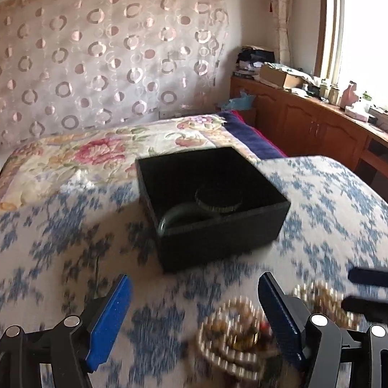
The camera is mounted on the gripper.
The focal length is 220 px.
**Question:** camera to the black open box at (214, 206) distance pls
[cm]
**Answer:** 25.4 cm

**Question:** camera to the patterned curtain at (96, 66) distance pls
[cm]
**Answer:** 152.2 cm

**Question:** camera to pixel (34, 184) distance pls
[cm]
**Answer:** 77.0 cm

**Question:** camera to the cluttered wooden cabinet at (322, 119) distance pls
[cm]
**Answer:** 124.1 cm

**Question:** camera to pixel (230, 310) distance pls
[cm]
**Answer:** 16.6 cm

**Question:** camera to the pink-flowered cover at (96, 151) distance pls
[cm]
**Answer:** 102.5 cm

